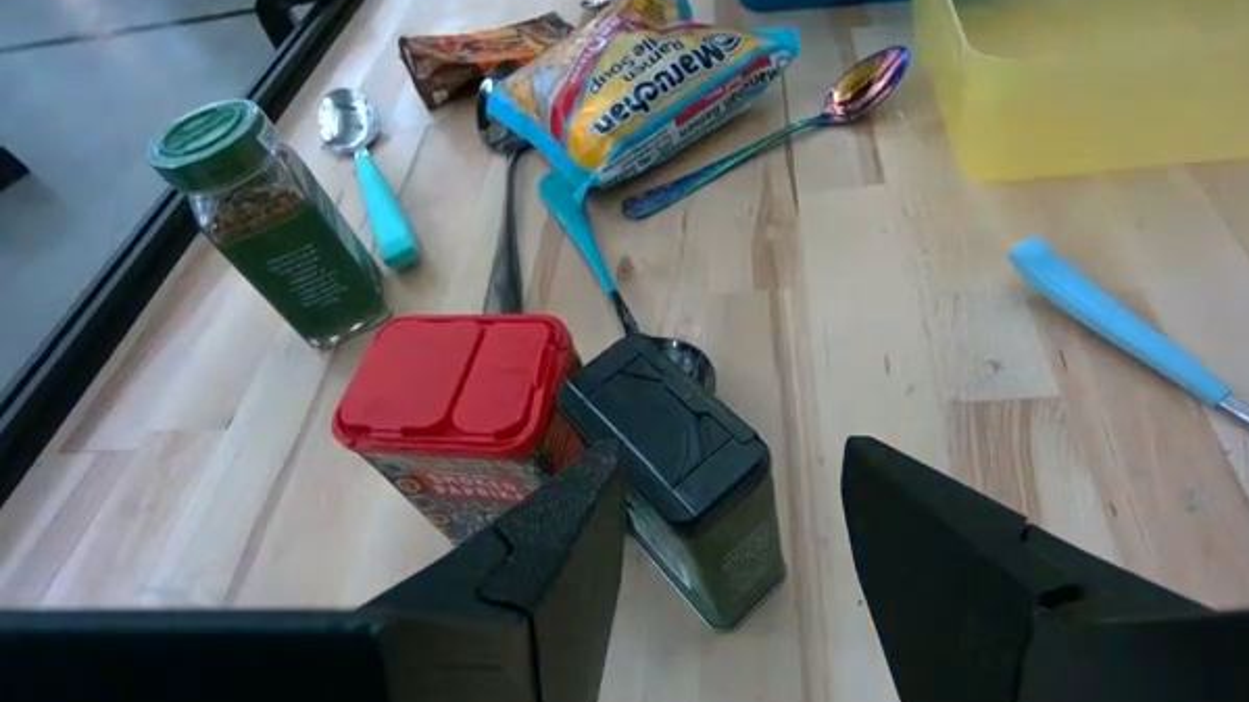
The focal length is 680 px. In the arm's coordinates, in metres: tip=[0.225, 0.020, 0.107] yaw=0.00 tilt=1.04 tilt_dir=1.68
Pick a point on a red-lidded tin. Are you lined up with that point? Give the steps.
Red-lidded tin: pixel (447, 415)
Going straight down, the gripper lands at: (780, 663)
Gap right in the image ≈ -0.081 m
Gap up in the image ≈ 0.047 m
Image right, in the arm's axes = (cos(yaw), sin(yaw)) = (cos(0.00), sin(0.00)) = (1.000, 0.000)
Image up, in the arm's axes = (-sin(yaw), cos(yaw)) = (0.000, 1.000)
Move = gap right × image right + gap up × image up = -0.081 × (1.000, 0.000) + 0.047 × (0.000, 1.000) = (-0.081, 0.047) m
New position = tip + move = (0.225, 0.020) + (-0.081, 0.047) = (0.144, 0.067) m
Length of the move = √((-0.081)² + 0.047²) = 0.094 m
Lined up (within 0.02 m)? 0.094 ≥ 0.02, so no
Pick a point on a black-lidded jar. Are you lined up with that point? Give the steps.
Black-lidded jar: pixel (632, 403)
Going straight down, the gripper lands at: (780, 663)
Gap right in the image ≈ -0.029 m
Gap up in the image ≈ 0.045 m
Image right, in the arm's axes = (cos(yaw), sin(yaw)) = (cos(0.00), sin(0.00)) = (1.000, 0.000)
Image up, in the arm's axes = (-sin(yaw), cos(yaw)) = (0.000, 1.000)
Move = gap right × image right + gap up × image up = -0.029 × (1.000, 0.000) + 0.045 × (0.000, 1.000) = (-0.029, 0.045) m
New position = tip + move = (0.225, 0.020) + (-0.029, 0.045) = (0.196, 0.065) m
Length of the move = √((-0.029)² + 0.045²) = 0.054 m
Lined up (within 0.02 m)? 0.054 ≥ 0.02, so no
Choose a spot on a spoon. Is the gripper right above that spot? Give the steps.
Spoon: pixel (864, 88)
Going straight down, the gripper lands at: (780, 663)
Gap right in the image ≈ 0.072 m
Gap up in the image ≈ 0.278 m
Image right, in the arm's axes = (cos(yaw), sin(yaw)) = (cos(0.00), sin(0.00)) = (1.000, 0.000)
Image up, in the arm's axes = (-sin(yaw), cos(yaw)) = (0.000, 1.000)
Move = gap right × image right + gap up × image up = 0.072 × (1.000, 0.000) + 0.278 × (0.000, 1.000) = (0.072, 0.278) m
New position = tip + move = (0.225, 0.020) + (0.072, 0.278) = (0.297, 0.298) m
Length of the move = √(0.072² + 0.278²) = 0.287 m
Lined up (within 0.02 m)? 0.287 ≥ 0.02, so no
